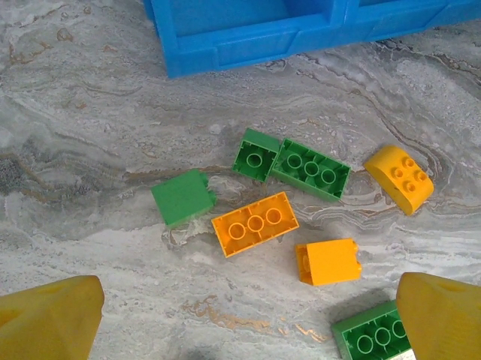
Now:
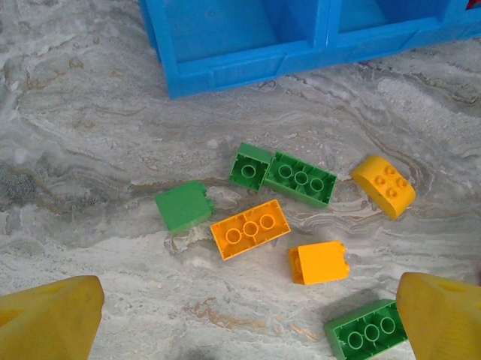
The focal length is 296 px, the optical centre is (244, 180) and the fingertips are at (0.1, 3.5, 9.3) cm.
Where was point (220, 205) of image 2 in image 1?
[223, 196]
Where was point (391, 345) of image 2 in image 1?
[402, 350]
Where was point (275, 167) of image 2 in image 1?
[283, 156]
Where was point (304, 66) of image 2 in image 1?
[317, 44]
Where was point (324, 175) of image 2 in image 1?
[336, 166]
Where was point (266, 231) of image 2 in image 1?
[272, 226]
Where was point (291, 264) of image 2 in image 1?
[299, 261]
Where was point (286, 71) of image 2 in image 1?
[298, 49]
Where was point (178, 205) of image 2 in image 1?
[177, 197]
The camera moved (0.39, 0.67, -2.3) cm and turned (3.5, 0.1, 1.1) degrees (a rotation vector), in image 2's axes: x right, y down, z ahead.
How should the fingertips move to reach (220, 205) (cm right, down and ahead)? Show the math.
Match in image 1: (223, 196)
Lens distortion: small
Without the rotation = (223, 196) rotated by (-3.5, -0.1, -1.1) degrees = (223, 215)
Parallax in y = 215 − 205 = 10 px
Pixels from centre = 215 − 180 = 35 px
Depth = (focal length × move down − pixels from centre × move ahead) / parallax = (296 × 0.67 − 35 × (-2.3)) / 10 = (198.32 − (-80.5)) / 10 = 278.82 / 10 = 27.9 cm
Right of the camera = (x − centre x) × depth / focal length = (220 − 244) × 27.9 / 296 = -2.3 cm
Down from the camera = (y − centre y) × depth / focal length = (205 − 180) × 27.9 / 296 = 2.4 cm
Offset = (right, down, depth) − fingertips = (-2.3, 2.4, 27.9) − (0.1, 3.5, 9.3) = (-2.4, -1.1, 18.6) cm
Between the fingers? no
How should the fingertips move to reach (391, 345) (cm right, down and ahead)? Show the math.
Match in image 1: (402, 350)
Lens distortion: small
Without the rotation = (402, 350) rotated by (-3.5, -0.1, -1.1) degrees = (411, 372)
Parallax in y = 372 − 345 = 27 px
Pixels from centre = 372 − 180 = 192 px
Depth = (focal length × move down − pixels from centre × move ahead) / parallax = (296 × 0.67 − 192 × (-2.3)) / 27 = (198.32 − (-441.6)) / 27 = 639.92 / 27 = 23.7 cm
Right of the camera ≈ 11.9 cm
Down from the camera ≈ 13.4 cm
Offset = (right, down, depth) − fingertips = (11.9, 13.4, 23.7) − (0.1, 3.5, 9.3) = (11.8, 9.9, 14.4) cm
Between the fingers? no
